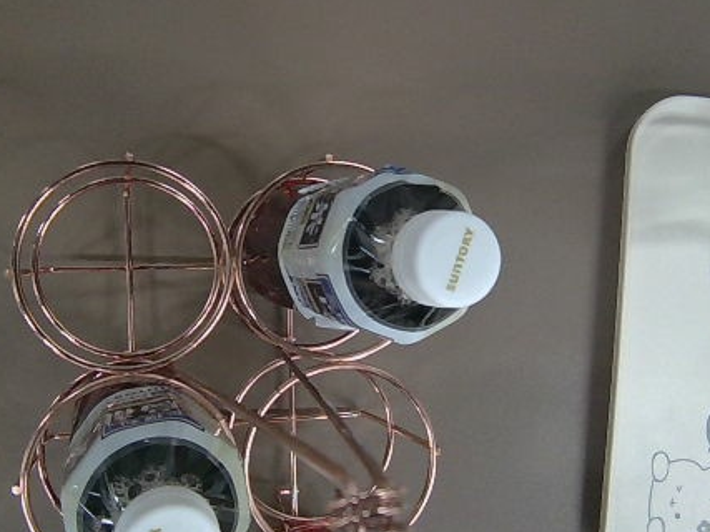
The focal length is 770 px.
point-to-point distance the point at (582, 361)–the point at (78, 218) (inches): 12
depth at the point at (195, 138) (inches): 17
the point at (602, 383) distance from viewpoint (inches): 19
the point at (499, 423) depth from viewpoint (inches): 18
